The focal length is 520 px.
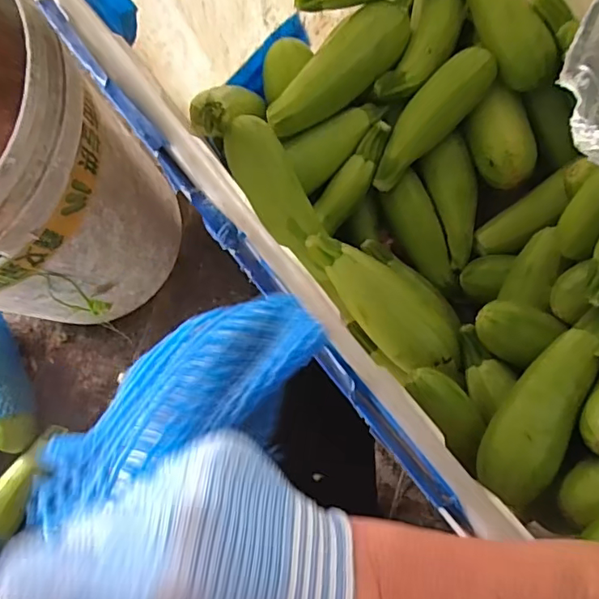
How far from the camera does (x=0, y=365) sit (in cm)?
71.3

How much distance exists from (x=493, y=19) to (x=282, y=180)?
32.4 cm

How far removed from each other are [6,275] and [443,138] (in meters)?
0.492

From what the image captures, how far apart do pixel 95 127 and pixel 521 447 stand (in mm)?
479

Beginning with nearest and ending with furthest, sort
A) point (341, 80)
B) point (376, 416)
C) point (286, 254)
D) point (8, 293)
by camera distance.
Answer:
1. point (376, 416)
2. point (286, 254)
3. point (8, 293)
4. point (341, 80)

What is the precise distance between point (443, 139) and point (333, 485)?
1.430 feet

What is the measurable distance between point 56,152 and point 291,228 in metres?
0.224

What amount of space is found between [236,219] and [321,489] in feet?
0.690

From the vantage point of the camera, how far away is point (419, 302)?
52.3cm

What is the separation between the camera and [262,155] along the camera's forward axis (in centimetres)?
54.9

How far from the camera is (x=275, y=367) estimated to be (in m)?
0.235

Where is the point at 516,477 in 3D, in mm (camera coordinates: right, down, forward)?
(175, 143, 401)

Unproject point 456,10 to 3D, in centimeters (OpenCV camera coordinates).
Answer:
(19.6, -35.5, 65.2)

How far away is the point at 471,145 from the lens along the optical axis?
64.2 centimetres

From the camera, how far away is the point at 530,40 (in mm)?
590

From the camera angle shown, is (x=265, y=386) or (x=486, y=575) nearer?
(x=486, y=575)

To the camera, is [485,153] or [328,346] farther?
[485,153]

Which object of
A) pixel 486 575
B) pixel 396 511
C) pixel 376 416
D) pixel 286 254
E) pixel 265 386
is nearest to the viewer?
pixel 486 575

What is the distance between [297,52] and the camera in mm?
640

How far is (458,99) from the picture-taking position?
605mm

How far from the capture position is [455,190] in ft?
2.124

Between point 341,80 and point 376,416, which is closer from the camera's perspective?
point 376,416

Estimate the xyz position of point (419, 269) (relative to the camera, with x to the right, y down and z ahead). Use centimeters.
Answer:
(15.6, -3.8, 66.4)
